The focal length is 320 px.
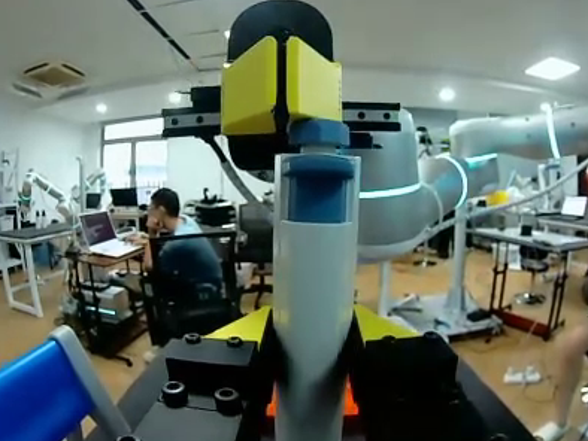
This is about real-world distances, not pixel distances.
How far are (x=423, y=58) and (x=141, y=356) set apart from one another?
4.115 m

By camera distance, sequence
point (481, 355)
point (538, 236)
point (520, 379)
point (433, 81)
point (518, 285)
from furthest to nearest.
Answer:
point (433, 81) > point (518, 285) > point (538, 236) > point (481, 355) > point (520, 379)

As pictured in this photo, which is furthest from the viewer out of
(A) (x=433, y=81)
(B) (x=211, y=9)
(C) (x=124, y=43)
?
(A) (x=433, y=81)

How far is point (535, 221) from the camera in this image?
3.267 meters

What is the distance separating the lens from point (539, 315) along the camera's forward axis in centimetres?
207.7

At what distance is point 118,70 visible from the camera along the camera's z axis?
321.2 cm

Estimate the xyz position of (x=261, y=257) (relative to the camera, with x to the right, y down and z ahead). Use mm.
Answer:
(-303, 349, 2989)

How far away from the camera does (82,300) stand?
5.914 feet

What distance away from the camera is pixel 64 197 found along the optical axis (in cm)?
215.1

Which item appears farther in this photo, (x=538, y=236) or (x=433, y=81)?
(x=433, y=81)

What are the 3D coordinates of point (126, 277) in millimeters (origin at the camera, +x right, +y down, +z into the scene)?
(-1518, 549, 2561)

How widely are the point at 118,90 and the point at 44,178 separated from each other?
7.175ft

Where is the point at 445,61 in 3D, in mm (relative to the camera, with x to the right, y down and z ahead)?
(1852, -1917, 3201)

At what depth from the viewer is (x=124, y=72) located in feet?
10.764

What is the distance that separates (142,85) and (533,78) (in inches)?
218.47

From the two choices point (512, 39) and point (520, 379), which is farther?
point (512, 39)

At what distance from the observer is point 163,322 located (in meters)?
1.427

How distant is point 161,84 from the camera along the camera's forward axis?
3.670m

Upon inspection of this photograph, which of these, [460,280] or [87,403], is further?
[460,280]

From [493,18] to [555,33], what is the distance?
0.792 m

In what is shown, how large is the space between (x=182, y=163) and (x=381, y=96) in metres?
3.587

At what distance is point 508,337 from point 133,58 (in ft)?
14.758

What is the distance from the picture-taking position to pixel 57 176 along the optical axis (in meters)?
4.388
